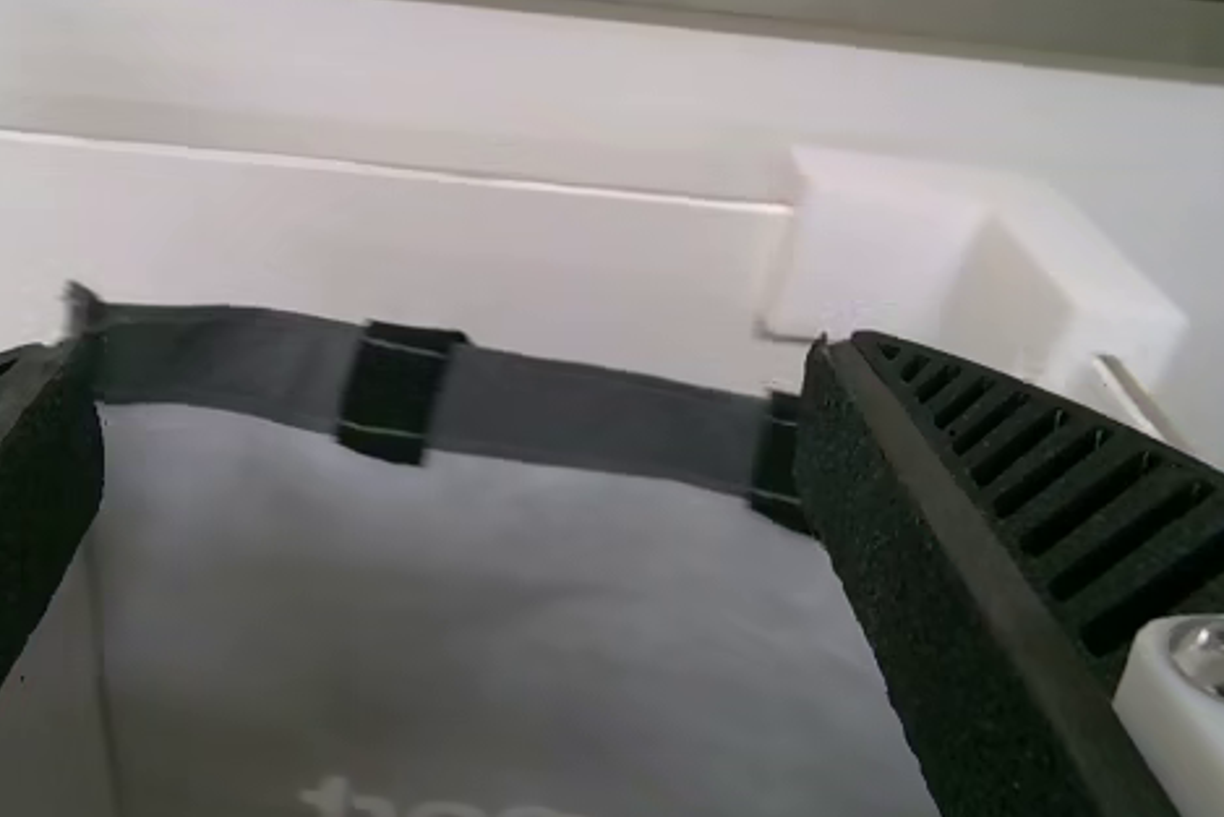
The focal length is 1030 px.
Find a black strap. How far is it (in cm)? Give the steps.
Position in the image: (397, 377)
Edges: (372, 454), (418, 329)
Size in the image = √((418 − 372)² + (454 − 329)²) = 133 px
Actual size ≈ 3.7 cm
Distance = focal length × actual size ÷ size in the image = 1030 × 3.7 ÷ 133 = 28.7 cm
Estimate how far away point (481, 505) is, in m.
0.286
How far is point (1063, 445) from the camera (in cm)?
8.6
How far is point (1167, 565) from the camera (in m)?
0.072
